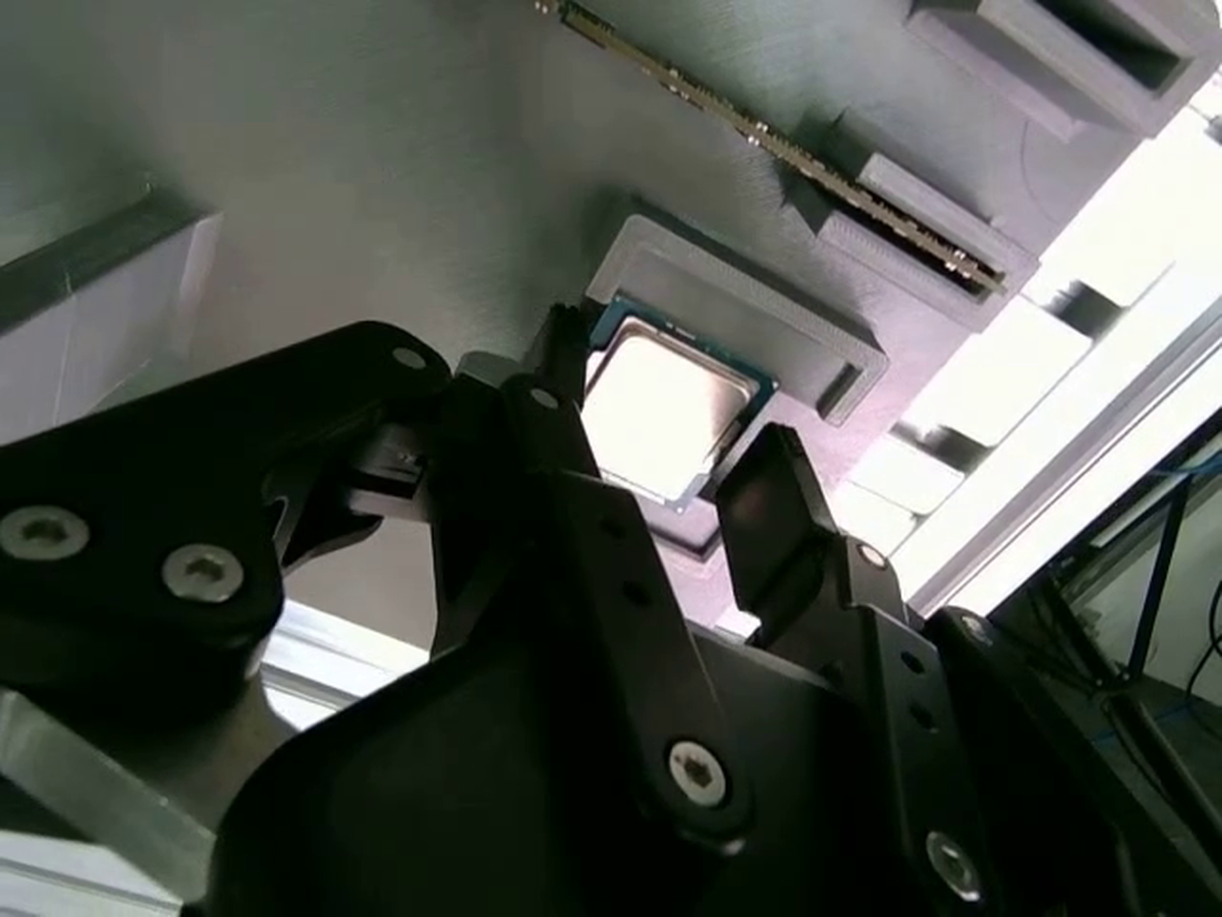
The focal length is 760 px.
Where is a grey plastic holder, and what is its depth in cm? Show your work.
Position in the image: (663, 266)
Opposite edges: (609, 246), (873, 384)
Size in the image = √((873 − 609)² + (384 − 246)²) = 298 px
Real size ≈ 5.7 cm
Distance from the camera = focal length × real size / size in the image = 760 × 5.7 / 298 = 14.5 cm
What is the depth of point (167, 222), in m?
0.137
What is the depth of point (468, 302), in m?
0.152
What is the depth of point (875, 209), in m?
0.115
